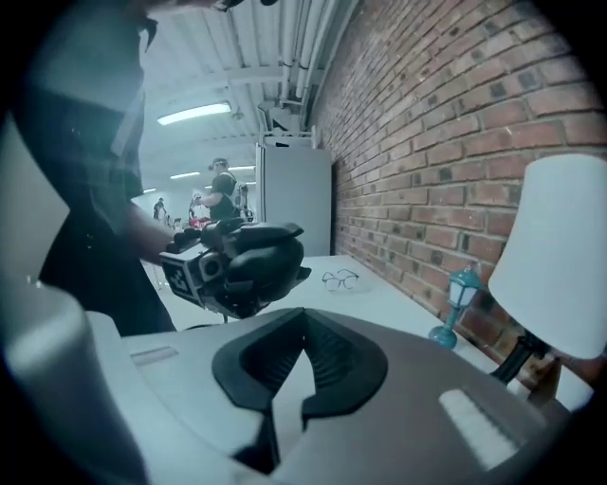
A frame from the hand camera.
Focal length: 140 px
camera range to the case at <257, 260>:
5.6 inches
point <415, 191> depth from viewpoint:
15.3 inches
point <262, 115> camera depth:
70.3 inches
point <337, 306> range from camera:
16.2 inches
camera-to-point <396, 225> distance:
19.4 inches
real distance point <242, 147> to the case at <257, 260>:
158.1 inches
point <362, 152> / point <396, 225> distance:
17.8 inches
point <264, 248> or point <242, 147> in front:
point <264, 248>
